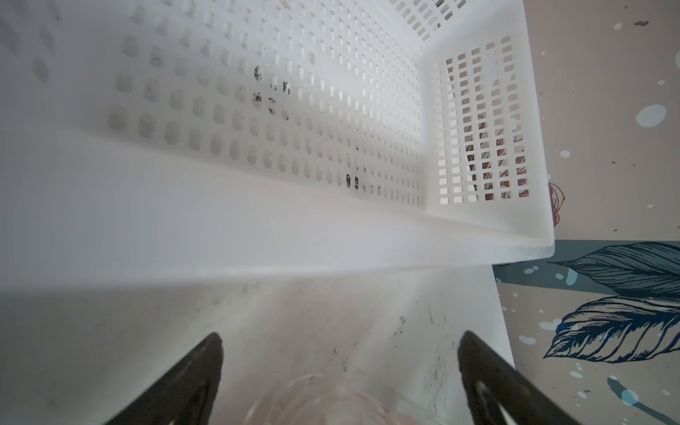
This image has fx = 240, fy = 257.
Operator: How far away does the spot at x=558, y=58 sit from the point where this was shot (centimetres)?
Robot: Maybe 34 cm.
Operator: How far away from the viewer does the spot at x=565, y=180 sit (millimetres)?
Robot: Depth: 363 mm.
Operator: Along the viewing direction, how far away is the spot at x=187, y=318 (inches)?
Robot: I'd say 4 in.
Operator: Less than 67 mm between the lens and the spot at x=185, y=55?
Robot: No
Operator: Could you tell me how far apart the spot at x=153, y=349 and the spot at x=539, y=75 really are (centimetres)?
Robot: My estimate is 51 cm.
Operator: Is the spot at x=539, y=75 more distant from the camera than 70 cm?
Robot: No
